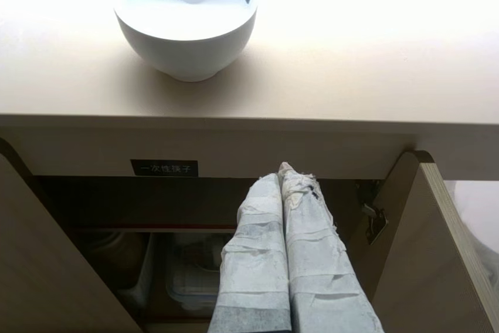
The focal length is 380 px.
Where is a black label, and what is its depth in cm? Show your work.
Location: (148, 168)
Edges: (132, 167), (197, 169)
Span in the image = √((197 − 132)² + (169 − 167)²) = 65 px
Physical span ≈ 7.0 cm
Distance = focal length × physical span ÷ span in the image = 380 × 7.0 ÷ 65 = 40.9 cm
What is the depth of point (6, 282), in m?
0.685
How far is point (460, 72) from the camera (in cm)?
37.2
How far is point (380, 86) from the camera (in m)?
0.354
